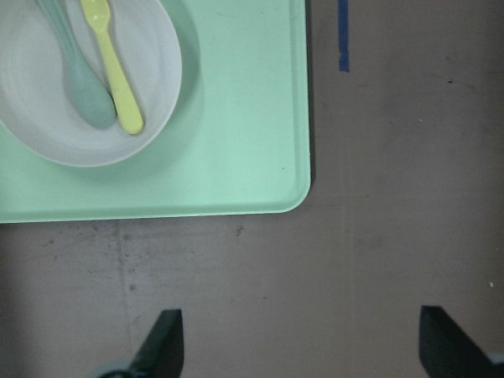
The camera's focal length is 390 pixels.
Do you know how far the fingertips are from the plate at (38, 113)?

approx 0.367 meters

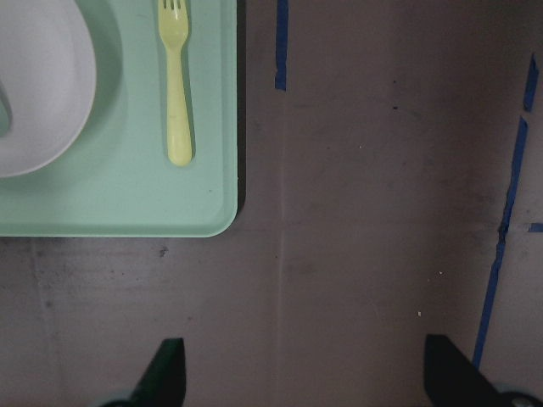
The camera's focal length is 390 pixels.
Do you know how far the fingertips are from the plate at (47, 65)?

approx 0.335 meters

